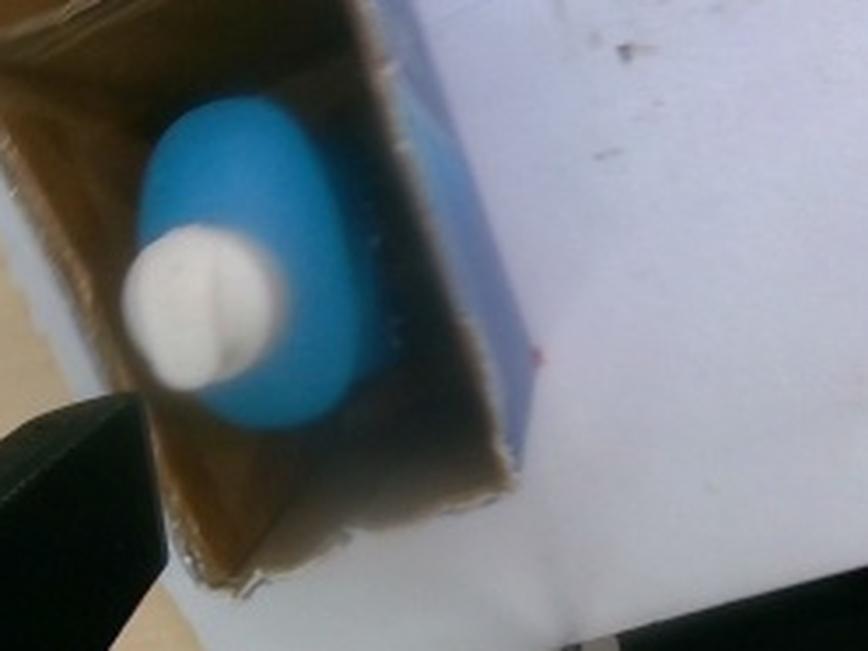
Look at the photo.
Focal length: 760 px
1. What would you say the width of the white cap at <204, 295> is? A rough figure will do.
It's about 3 centimeters across.
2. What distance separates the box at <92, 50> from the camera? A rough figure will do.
Roughly 20 centimeters.
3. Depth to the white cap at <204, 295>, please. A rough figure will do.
It's roughly 15 centimeters from the lens.
